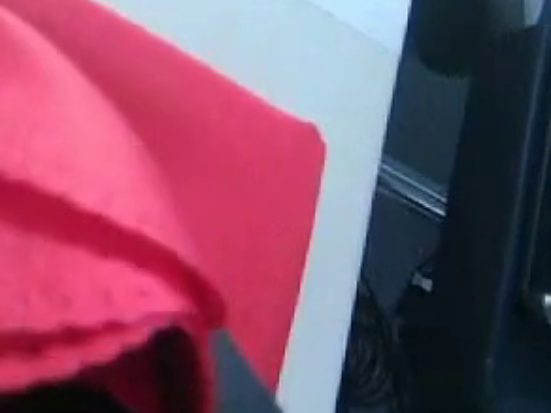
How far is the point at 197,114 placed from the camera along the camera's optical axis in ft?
0.669

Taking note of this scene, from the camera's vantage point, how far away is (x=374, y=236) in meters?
0.246

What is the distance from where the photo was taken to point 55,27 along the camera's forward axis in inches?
7.29

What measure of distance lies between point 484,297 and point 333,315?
0.038m

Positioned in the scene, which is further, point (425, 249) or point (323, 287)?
point (425, 249)

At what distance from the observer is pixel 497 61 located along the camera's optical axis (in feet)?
0.872

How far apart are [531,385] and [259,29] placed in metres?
0.107

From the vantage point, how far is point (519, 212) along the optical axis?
0.242m

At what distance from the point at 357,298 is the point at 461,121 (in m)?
0.065

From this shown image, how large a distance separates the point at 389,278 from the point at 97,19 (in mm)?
103

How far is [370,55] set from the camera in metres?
0.250

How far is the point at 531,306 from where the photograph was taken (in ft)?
0.780

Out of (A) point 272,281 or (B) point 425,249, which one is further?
(B) point 425,249

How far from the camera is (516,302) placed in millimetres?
237

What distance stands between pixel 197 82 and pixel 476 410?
0.100m

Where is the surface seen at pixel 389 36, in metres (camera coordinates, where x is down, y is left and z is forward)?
(-0.046, -0.031, 0.256)

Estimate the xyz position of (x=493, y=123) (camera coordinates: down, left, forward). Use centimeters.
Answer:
(-2.2, -5.7, 25.8)

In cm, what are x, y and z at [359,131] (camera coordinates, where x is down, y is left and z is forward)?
(-2.0, -2.1, 24.3)

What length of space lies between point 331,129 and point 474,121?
0.048 metres

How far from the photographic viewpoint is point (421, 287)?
9.88 inches
